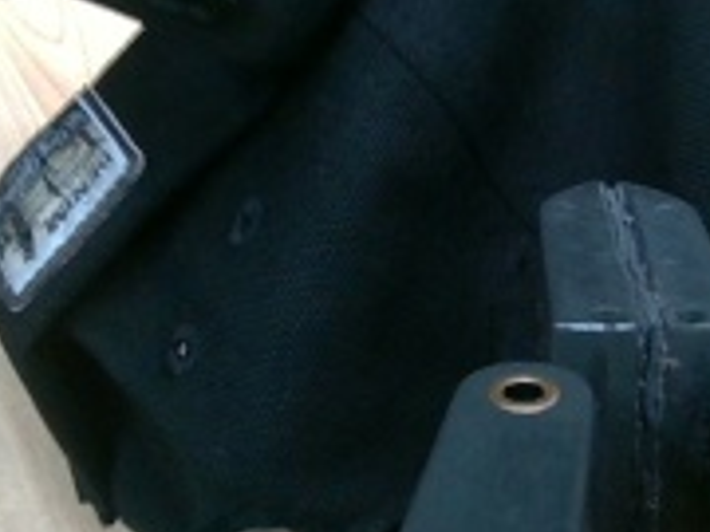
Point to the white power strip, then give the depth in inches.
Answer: I'd need a view that shows the white power strip, and this one doesn't.
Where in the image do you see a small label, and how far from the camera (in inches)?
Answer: <57, 202>, 6.4 inches
